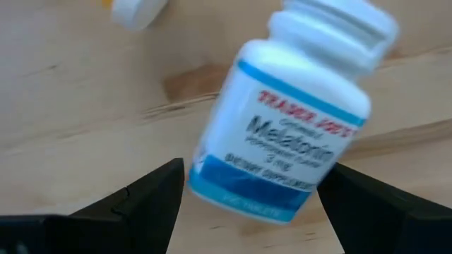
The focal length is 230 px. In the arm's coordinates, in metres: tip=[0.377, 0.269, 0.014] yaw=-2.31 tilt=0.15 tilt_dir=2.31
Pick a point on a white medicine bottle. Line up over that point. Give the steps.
White medicine bottle: at (283, 134)
Going straight down, the gripper lands at: (252, 166)
Offset right in the image ≈ 0.007 m
Offset up in the image ≈ 0.032 m
Image right, in the arm's axes = (cos(yaw), sin(yaw)) = (cos(-2.31), sin(-2.31)) = (-0.674, -0.739)
Image up, in the arm's axes = (-sin(yaw), cos(yaw)) = (0.739, -0.674)
Move = offset right × image right + offset up × image up = 0.007 × (-0.674, -0.739) + 0.032 × (0.739, -0.674) = (0.019, -0.027) m
Target = tip + move = (0.377, 0.269) + (0.019, -0.027) = (0.396, 0.242) m
Length of the move = √(0.019² + (-0.027)²) = 0.033 m
Lined up before moving (within 0.02 m)? 0.033 ≥ 0.02, so no
